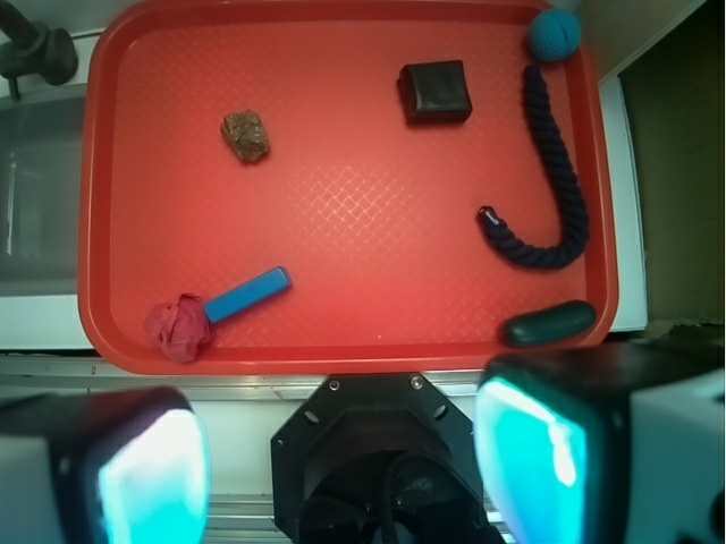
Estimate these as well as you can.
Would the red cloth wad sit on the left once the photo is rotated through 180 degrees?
No.
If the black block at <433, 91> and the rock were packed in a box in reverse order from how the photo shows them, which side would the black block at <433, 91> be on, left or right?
Left.
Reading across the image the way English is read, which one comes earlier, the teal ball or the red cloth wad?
The red cloth wad.
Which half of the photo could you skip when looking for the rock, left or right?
Right.
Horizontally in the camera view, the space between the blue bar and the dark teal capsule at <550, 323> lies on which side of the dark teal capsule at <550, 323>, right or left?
Left.
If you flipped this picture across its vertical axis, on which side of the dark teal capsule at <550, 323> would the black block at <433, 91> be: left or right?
Right.
